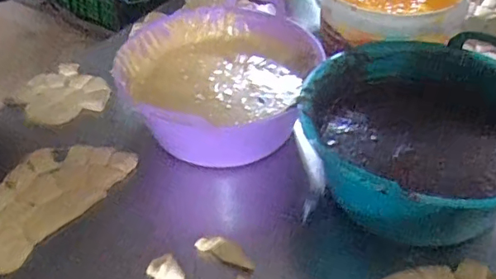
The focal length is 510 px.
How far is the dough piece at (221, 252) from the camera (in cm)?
60.5
